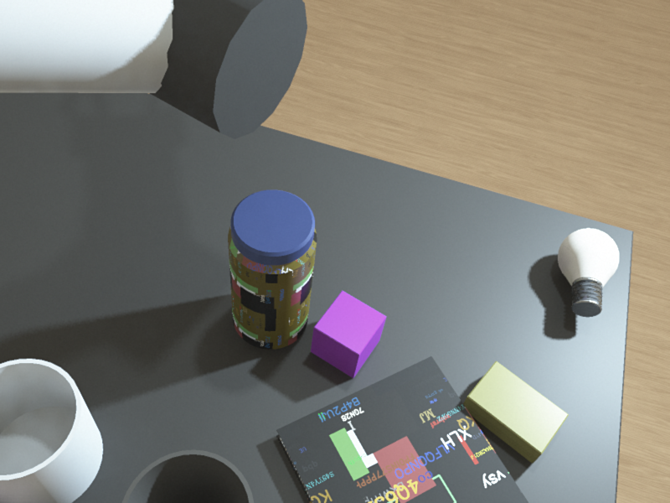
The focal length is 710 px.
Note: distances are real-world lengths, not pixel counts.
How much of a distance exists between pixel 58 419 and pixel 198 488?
13.0 centimetres

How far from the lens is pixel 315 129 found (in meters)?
2.03

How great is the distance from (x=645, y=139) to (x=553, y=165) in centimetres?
33.4

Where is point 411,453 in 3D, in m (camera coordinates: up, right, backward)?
(-0.155, 0.059, -0.542)

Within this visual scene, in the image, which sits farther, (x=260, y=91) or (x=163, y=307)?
(x=163, y=307)

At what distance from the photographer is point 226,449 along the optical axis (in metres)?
0.54

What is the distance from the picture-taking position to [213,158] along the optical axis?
2.343ft

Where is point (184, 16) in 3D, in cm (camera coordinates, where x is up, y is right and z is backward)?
(13.9, -8.9, -41.7)

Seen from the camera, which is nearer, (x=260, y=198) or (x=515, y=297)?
(x=260, y=198)

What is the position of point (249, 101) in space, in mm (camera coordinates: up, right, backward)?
(99, -56, -464)

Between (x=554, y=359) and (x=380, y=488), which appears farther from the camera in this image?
(x=554, y=359)

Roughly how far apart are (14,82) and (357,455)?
34.8 centimetres

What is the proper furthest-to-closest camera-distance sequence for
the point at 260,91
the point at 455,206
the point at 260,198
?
the point at 455,206 > the point at 260,198 > the point at 260,91

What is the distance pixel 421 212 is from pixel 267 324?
0.22 metres

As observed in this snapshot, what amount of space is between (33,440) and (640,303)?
1594mm

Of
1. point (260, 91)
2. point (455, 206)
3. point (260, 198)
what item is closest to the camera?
point (260, 91)

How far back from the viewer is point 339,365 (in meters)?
0.58

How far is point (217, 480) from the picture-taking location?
1.583ft

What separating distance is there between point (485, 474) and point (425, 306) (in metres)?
0.16

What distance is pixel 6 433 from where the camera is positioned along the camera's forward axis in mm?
532

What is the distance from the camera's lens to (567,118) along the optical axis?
7.042 feet

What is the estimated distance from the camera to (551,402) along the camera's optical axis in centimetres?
56.6

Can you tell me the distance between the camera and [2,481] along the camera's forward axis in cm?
44.2
